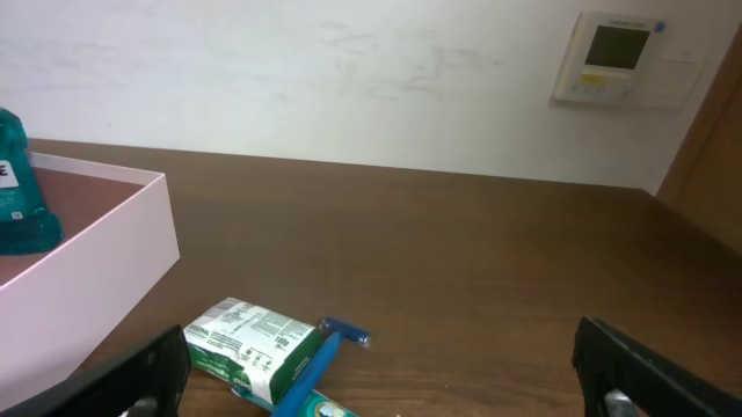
Report fingertip-to-container near (104, 250) range. (in cm) Return JSON.
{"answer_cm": 25.0}
In the left-right direction, how far is the bottle near (17, 184) from the fingers? (in cm) Return JSON. Count left as positive.
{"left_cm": 29.7}
Give me the depth of the bottle near (17, 184). (in cm) Return JSON.
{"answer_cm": 31.5}
